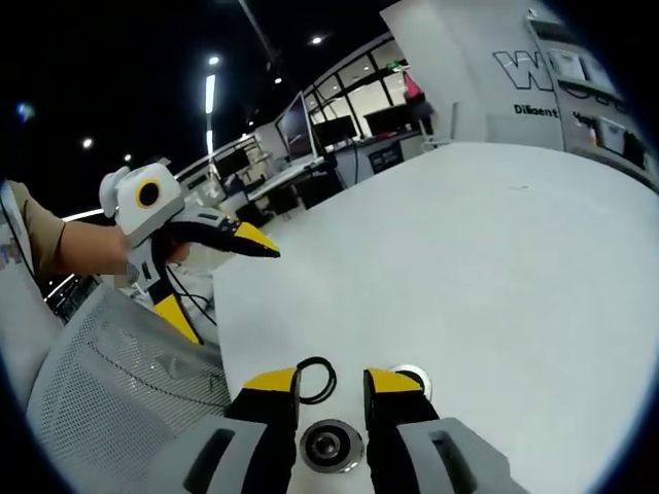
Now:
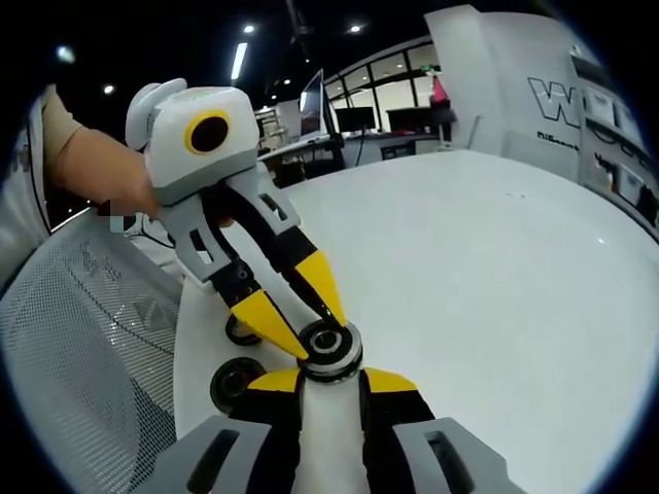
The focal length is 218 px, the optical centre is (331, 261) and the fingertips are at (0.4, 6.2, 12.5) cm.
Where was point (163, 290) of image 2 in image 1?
[186, 350]
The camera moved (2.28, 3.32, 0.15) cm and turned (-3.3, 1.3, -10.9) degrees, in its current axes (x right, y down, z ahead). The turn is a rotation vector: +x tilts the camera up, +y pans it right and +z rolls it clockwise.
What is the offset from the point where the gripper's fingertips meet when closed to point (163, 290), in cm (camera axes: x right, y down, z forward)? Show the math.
In image 1: (186, 350)
Lens distortion: too large to triangulate
Depth: about 23.7 cm
Right of the camera: about -23.6 cm
Down from the camera: about 4.1 cm
Offset = (right, down, depth) - fingertips = (-23.6, 4.1, 23.7) - (0.4, 6.2, 12.5) = (-24.0, -2.1, 11.2) cm
Between the fingers? no
